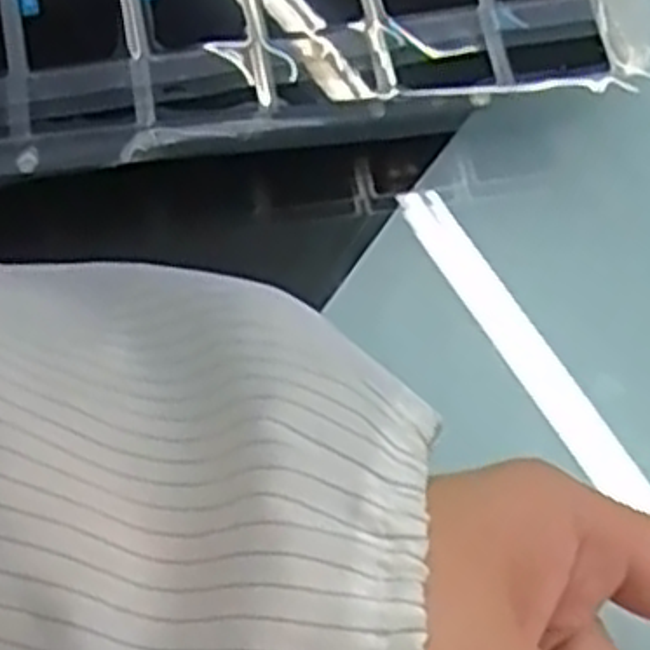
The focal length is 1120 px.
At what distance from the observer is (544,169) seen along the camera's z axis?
1074 mm

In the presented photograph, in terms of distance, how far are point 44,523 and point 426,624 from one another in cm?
6.9

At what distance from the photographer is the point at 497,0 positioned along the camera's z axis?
0.31m

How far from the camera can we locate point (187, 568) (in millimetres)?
194

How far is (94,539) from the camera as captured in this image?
19.8cm

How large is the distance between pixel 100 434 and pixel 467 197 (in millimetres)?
923

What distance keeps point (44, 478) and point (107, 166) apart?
120 millimetres

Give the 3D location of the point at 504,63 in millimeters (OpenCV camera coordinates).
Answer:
(49, -72, 306)

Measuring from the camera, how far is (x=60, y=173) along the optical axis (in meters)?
0.30

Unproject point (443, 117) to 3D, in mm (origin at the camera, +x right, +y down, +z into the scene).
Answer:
(33, -59, 315)

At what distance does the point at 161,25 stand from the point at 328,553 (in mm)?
167

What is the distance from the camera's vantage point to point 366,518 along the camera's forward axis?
0.20 m

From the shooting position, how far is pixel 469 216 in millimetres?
1114

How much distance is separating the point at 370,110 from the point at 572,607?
0.14 meters

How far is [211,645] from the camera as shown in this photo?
183 mm

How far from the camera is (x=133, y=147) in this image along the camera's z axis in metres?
0.30

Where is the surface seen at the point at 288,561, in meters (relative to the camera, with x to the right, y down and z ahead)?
(-0.006, 0.039, 0.189)

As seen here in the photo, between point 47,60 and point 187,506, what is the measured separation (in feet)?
0.48
